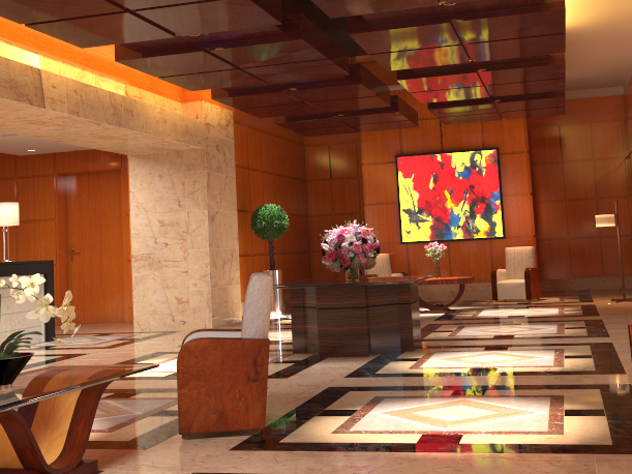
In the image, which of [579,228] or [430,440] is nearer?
[430,440]

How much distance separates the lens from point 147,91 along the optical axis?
13.0 meters

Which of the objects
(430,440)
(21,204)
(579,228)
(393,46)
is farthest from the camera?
(579,228)

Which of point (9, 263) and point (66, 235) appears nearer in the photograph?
point (9, 263)

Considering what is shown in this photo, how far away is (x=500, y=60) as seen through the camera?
1158 cm

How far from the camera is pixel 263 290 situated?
18.9 ft

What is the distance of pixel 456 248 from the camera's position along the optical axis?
58.2ft

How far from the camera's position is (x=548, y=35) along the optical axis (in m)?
9.85

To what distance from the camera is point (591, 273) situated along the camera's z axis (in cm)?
1921

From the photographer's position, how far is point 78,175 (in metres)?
16.5

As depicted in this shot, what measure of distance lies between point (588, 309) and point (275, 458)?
9.92 m

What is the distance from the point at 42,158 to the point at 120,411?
1042 cm

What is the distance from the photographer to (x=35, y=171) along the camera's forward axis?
16298 millimetres

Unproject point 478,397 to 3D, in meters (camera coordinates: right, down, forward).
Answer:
(1.14, 1.13, 6.62)

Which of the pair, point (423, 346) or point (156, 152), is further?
point (156, 152)

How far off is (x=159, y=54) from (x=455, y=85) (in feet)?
15.2

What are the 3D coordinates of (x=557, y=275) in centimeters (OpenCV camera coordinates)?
(503, 79, 1937)

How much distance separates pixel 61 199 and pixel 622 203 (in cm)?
1120

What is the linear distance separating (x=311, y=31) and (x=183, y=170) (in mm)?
4933

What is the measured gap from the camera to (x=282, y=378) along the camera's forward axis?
26.7 feet

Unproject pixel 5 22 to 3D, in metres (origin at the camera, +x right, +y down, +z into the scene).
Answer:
(-3.32, -2.29, 9.58)

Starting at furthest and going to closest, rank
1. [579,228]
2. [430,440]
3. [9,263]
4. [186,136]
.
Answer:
[579,228], [186,136], [9,263], [430,440]

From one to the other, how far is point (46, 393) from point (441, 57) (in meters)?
7.49
